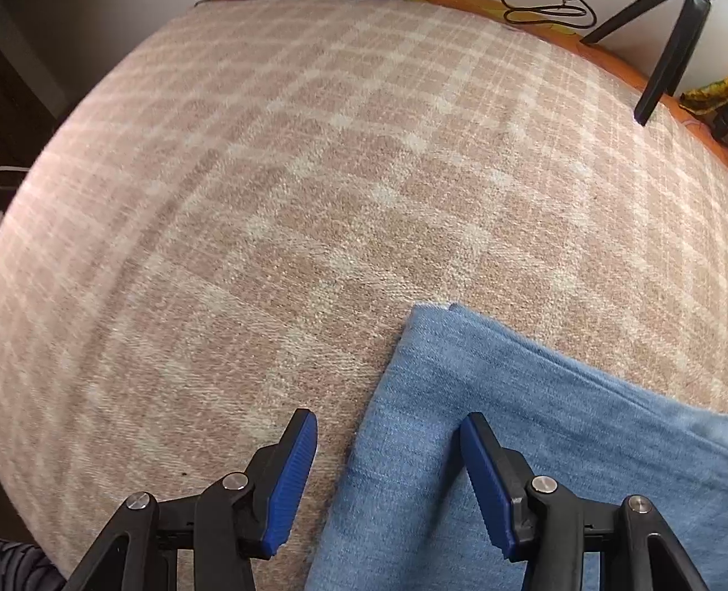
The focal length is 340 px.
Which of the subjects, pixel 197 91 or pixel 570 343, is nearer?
pixel 570 343

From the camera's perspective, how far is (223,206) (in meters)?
0.162

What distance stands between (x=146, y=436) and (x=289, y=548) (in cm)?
8.4

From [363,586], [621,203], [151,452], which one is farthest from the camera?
[621,203]

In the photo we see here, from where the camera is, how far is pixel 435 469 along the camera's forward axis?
113mm

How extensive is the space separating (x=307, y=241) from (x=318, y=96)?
0.102m

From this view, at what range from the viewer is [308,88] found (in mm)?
186

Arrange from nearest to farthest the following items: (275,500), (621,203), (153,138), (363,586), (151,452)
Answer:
1. (275,500)
2. (363,586)
3. (151,452)
4. (621,203)
5. (153,138)

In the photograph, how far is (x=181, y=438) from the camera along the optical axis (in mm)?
129

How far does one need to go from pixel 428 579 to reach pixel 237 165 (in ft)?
0.711

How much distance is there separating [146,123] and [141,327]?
0.532 feet

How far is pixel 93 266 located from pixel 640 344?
306 mm

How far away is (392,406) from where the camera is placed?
0.121m

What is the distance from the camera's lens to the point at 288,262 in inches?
5.88

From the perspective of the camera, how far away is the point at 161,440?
12.8cm

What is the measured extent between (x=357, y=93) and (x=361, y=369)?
0.521 ft

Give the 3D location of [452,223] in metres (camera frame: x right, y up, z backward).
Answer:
(0.039, 0.033, -0.151)

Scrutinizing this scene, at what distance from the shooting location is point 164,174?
0.574 ft

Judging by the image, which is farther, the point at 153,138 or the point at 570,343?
the point at 153,138

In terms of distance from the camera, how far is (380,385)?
4.88 inches

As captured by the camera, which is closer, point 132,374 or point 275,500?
point 275,500

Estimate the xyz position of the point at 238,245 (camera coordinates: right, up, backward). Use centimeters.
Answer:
(-5.9, 2.4, -15.4)

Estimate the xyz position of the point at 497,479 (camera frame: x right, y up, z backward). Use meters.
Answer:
(0.034, -0.048, -0.076)
